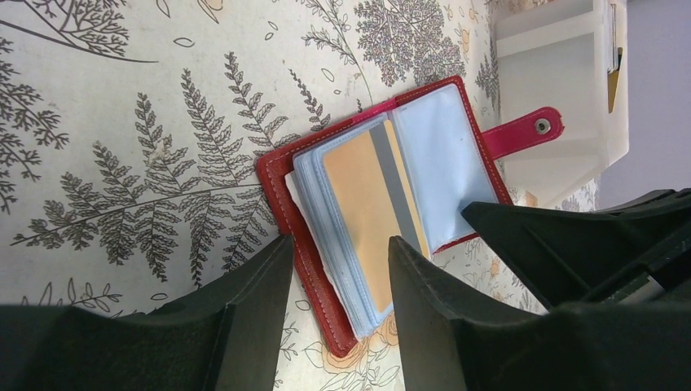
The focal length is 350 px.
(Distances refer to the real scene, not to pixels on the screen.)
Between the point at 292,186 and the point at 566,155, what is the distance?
0.782 ft

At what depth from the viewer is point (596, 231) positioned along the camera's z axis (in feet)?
0.643

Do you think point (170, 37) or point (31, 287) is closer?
point (31, 287)

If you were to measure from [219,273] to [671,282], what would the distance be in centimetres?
21.8

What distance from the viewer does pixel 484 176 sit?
0.737 ft

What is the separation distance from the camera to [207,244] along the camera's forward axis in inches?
5.04

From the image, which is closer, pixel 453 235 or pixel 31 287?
pixel 31 287

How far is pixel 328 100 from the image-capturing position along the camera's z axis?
16.9cm

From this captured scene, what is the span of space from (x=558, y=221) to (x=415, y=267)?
143 mm

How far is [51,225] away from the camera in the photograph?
9.7 centimetres

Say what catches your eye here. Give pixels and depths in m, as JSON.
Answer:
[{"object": "tan-gold credit card", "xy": [367, 204], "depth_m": 0.170}]

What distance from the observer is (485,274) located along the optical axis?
0.297 m

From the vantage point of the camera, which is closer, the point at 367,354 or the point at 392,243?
the point at 392,243

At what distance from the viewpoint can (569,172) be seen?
27.9 cm

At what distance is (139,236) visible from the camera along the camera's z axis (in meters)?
0.112

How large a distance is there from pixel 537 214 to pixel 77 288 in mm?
221

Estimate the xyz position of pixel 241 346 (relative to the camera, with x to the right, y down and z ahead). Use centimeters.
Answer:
(-2.3, 3.2, 7.7)

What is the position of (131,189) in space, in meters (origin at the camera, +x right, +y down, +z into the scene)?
(-0.069, -0.003, 0.111)
